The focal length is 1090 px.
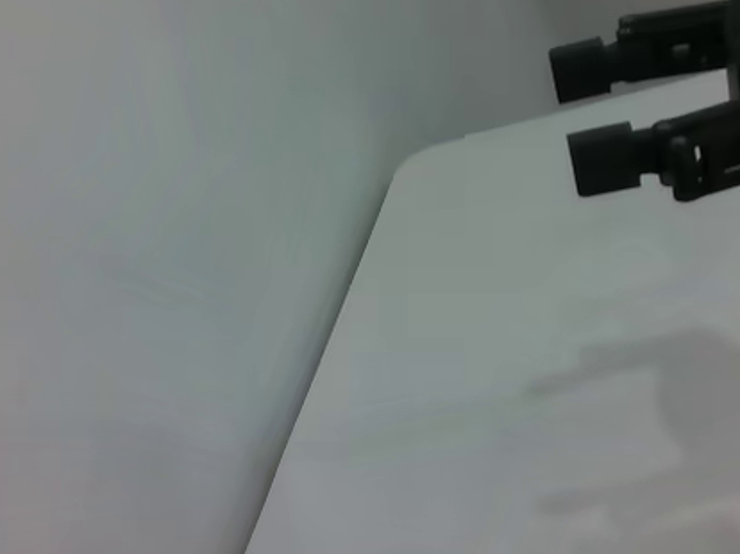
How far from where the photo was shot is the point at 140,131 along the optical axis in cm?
40.0

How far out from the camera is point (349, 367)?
1.559 ft

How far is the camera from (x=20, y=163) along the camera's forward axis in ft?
1.13

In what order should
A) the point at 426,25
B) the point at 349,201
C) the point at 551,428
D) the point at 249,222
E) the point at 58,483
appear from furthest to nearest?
the point at 426,25
the point at 349,201
the point at 249,222
the point at 551,428
the point at 58,483

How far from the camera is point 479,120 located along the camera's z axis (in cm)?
71.8

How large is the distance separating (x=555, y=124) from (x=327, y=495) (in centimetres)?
24.4

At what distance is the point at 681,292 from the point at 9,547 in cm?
26.2

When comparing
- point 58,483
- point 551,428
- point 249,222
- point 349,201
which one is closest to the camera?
point 58,483

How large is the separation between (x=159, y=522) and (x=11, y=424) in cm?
7.8

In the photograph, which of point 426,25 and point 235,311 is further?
point 426,25

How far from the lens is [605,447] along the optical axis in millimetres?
384

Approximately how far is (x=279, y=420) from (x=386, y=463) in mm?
63

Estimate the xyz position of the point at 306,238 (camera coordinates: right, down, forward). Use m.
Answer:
(-0.029, -0.018, 0.503)

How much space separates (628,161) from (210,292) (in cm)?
20.5

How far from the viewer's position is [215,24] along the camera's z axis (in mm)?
455

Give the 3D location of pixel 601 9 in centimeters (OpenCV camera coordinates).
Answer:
(16.7, -19.4, 79.1)

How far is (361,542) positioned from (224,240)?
13.3 centimetres

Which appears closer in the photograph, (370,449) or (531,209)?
(370,449)

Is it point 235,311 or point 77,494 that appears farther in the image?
point 235,311

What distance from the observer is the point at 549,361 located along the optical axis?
428 mm

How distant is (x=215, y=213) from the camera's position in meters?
0.44

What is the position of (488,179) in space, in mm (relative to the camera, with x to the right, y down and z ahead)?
(60, -49, 548)

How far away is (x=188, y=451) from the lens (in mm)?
404
